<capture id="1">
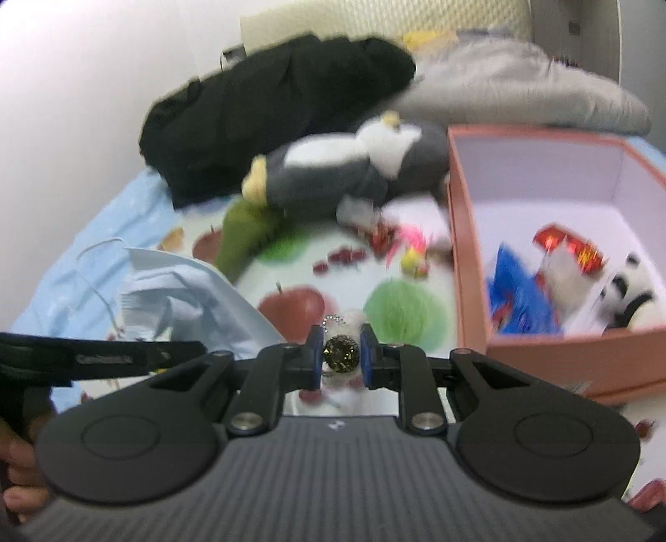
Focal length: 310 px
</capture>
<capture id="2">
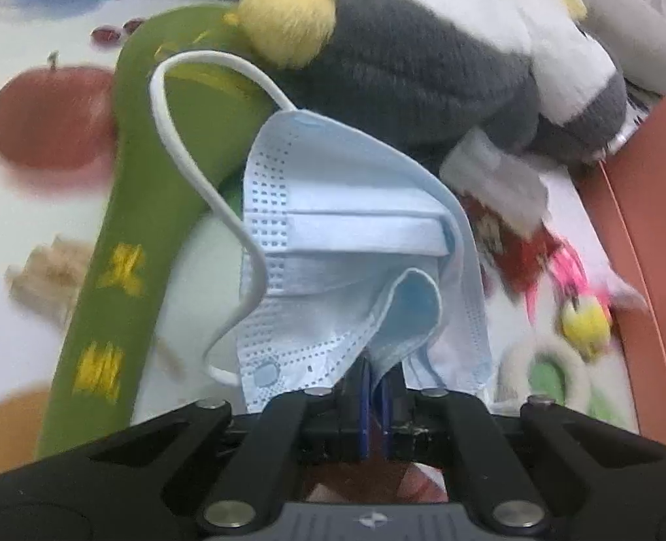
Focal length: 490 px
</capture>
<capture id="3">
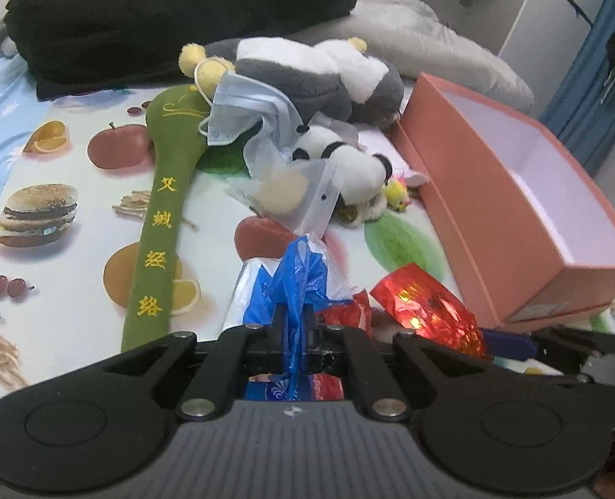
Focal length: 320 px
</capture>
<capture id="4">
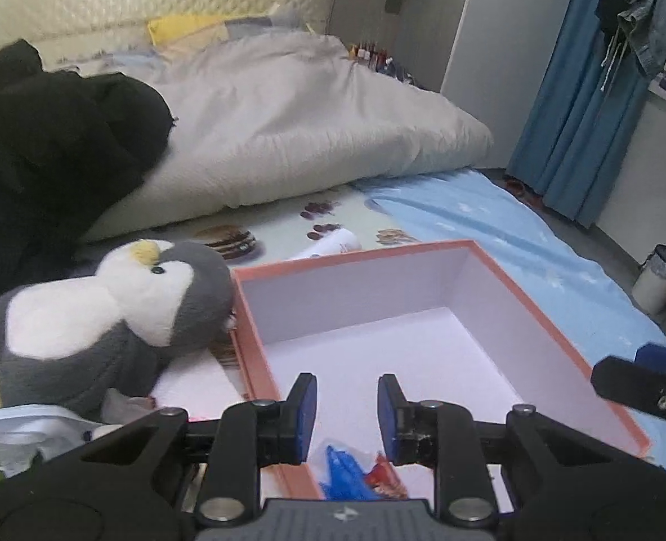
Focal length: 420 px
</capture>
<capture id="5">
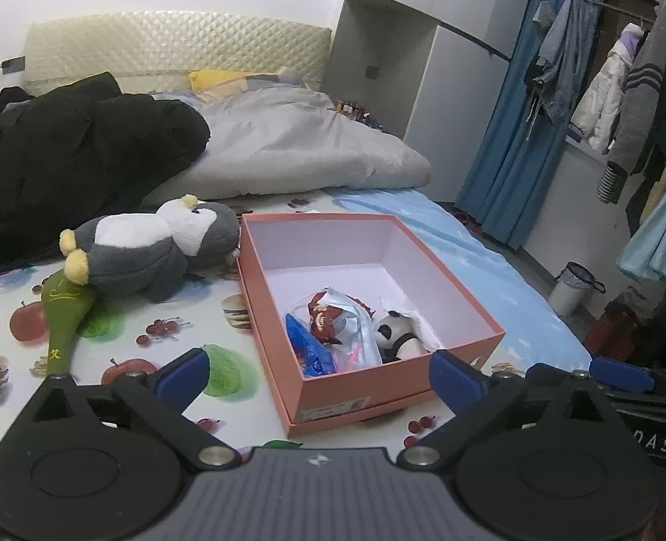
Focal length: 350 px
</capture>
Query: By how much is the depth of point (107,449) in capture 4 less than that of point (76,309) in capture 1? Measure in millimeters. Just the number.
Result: 351
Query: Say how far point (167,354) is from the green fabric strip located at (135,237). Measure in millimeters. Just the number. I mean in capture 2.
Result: 49
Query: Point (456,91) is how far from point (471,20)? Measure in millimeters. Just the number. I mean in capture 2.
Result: 48
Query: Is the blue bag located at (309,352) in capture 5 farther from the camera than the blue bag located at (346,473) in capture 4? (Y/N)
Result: Y
